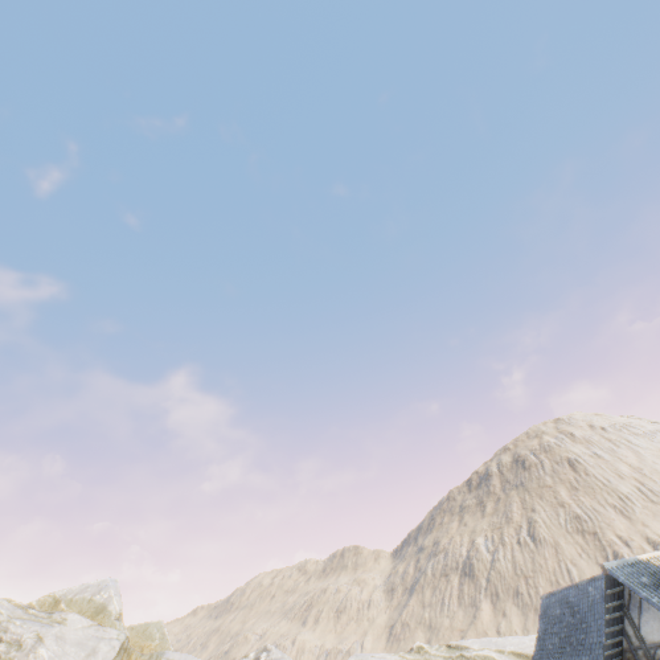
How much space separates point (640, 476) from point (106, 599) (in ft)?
288

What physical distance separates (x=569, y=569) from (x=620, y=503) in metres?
17.1

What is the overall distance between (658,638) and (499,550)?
7195 centimetres

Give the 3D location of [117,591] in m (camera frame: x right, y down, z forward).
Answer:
(-11.94, 15.05, 24.17)

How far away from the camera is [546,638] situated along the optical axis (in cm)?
1752

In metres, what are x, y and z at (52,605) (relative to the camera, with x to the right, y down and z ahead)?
(-14.62, 14.80, 22.83)

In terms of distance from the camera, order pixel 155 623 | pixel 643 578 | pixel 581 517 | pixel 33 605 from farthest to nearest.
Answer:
pixel 581 517 > pixel 155 623 > pixel 33 605 > pixel 643 578

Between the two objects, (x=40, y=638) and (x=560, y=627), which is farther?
(x=40, y=638)

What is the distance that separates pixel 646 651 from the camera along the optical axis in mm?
12459

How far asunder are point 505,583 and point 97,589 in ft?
217

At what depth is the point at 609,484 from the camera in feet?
244

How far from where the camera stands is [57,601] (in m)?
23.0

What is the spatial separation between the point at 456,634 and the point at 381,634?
1939 cm

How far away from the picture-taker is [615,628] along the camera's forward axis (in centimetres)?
1313

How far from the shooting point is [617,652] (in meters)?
13.2

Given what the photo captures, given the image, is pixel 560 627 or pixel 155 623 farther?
pixel 155 623

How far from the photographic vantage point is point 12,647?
1895 cm

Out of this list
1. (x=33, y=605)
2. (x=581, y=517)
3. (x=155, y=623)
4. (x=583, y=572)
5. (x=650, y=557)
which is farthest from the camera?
(x=581, y=517)

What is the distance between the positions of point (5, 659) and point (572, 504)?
8310cm

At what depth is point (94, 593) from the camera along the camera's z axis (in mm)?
23730

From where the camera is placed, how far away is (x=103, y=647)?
817 inches

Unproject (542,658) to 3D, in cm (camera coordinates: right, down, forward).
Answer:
(928, 1431, 1699)

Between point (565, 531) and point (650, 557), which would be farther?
point (565, 531)
